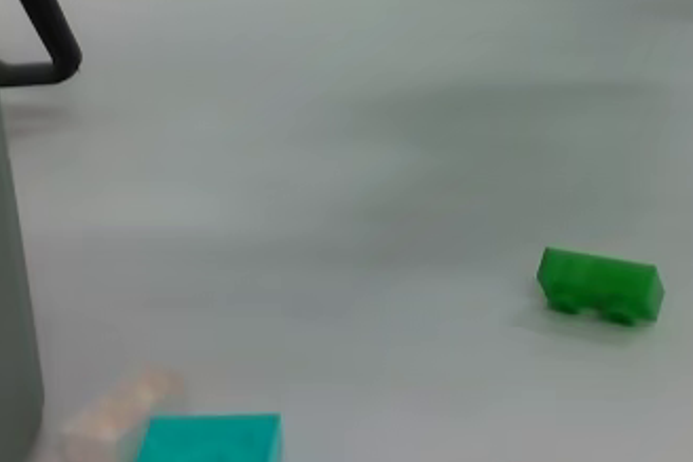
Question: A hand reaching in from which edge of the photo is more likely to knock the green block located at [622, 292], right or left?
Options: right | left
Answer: right

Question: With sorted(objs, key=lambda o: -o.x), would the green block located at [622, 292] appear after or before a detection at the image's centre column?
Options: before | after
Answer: before

